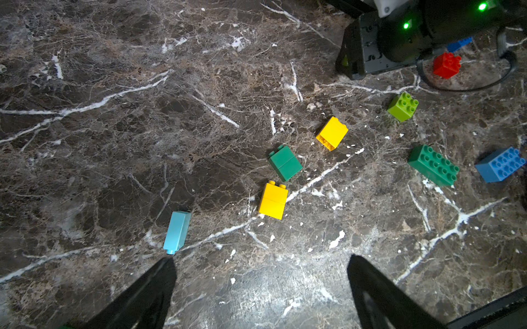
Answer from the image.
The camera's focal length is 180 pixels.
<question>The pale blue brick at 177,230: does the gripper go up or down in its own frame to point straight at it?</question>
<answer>down</answer>
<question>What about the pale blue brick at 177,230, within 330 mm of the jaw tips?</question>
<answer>yes</answer>
